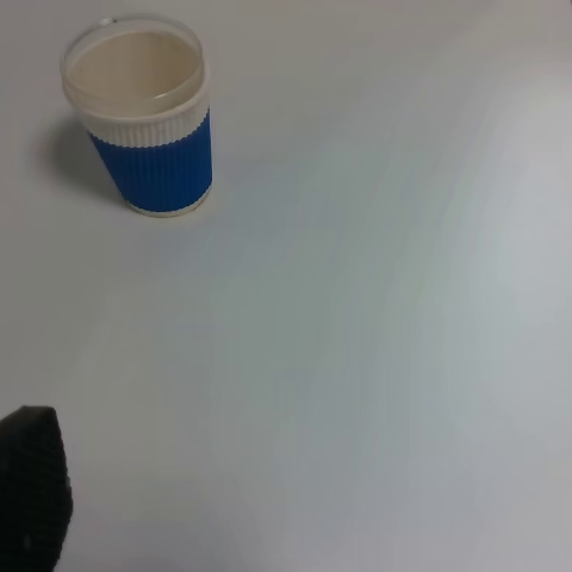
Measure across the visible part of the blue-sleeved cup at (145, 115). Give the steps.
True span ≈ 6.9 cm
Endpoints: (84, 126), (209, 105)
Span in pixels = √((209 - 84)² + (126 - 105)²) = 127 px
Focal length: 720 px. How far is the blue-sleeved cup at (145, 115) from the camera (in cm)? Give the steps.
Distance from the camera = focal length × true span / span in pixels = 720 × 6.9 / 127 = 39.1 cm
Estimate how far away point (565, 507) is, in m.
0.36
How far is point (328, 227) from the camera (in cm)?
46.8
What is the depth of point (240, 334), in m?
0.42
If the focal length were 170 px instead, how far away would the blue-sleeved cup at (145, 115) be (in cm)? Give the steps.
Distance from the camera = focal length × true span / span in pixels = 170 × 6.9 / 127 = 9.2 cm
